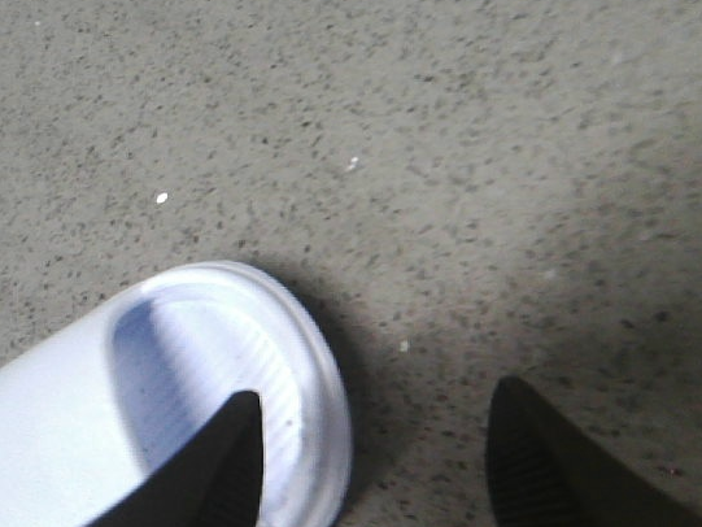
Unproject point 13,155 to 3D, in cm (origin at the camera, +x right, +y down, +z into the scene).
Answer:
(-14.7, -4.7, 28.7)

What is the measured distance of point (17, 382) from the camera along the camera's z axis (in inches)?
7.11

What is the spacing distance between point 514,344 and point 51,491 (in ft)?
0.390

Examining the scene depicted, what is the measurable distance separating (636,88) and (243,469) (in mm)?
139

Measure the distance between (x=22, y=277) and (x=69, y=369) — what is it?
0.103 meters

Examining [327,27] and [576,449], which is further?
[327,27]

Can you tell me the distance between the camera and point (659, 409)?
5.62 inches

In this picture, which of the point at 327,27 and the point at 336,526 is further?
the point at 327,27

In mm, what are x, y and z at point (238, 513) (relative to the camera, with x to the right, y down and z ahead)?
(-16, 36, 93)

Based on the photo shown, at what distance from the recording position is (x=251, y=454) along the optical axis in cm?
10.1

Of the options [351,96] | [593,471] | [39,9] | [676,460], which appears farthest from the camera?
[39,9]

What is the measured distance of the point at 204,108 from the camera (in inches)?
9.49

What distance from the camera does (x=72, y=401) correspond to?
0.168 m

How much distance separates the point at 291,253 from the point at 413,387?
0.060 m

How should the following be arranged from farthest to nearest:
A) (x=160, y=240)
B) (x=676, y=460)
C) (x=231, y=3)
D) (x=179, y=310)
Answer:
(x=231, y=3), (x=160, y=240), (x=179, y=310), (x=676, y=460)

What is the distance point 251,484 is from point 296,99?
152mm

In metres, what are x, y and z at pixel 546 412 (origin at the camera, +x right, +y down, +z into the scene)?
(0.030, 0.023, 0.097)

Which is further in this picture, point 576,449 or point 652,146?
point 652,146

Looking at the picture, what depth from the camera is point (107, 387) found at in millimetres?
166

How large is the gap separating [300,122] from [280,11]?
0.051 metres

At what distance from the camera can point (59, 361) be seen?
0.584 feet

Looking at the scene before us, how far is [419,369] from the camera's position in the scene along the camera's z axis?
0.564ft

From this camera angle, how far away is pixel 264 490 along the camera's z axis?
0.354ft
